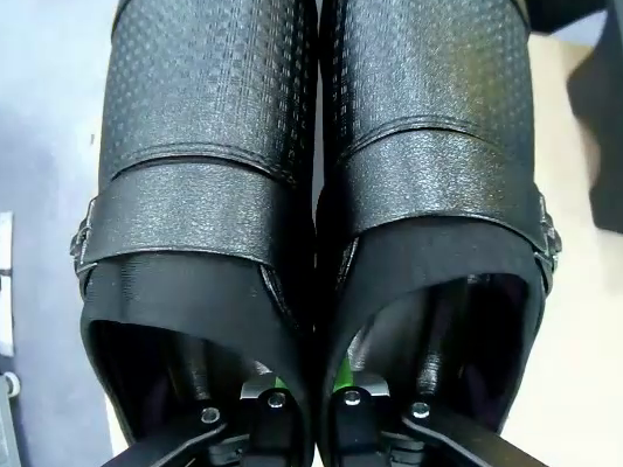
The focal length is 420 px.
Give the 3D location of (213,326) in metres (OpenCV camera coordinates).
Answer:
(-0.022, 0.021, 0.092)

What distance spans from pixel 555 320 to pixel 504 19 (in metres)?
0.333

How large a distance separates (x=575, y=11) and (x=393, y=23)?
0.753m

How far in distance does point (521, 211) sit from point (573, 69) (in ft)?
1.360

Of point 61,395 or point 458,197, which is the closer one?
point 458,197

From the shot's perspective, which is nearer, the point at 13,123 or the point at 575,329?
the point at 575,329

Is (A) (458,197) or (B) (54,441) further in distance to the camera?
(B) (54,441)

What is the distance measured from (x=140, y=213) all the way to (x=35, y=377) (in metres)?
1.550

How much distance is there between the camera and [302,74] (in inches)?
4.89

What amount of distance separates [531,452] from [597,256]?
20.6 centimetres

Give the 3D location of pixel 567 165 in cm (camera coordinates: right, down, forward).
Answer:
(25.8, -6.9, 37.0)

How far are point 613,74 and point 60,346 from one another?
1569 mm

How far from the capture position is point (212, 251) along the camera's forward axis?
0.098 metres

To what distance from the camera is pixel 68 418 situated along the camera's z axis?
3.957 ft

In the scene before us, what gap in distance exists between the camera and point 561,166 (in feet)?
1.215

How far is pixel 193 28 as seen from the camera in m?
0.113

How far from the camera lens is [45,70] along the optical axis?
1.326m

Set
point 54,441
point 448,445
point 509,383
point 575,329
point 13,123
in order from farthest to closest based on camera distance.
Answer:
point 13,123 → point 54,441 → point 575,329 → point 509,383 → point 448,445

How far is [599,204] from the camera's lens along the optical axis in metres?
0.354

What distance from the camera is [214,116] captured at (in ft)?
0.362

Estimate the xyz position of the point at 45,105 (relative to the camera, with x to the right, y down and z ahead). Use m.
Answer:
(-0.997, -0.477, 1.316)

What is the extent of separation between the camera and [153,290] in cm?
9.3

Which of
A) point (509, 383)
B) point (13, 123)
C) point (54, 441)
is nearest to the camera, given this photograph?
point (509, 383)
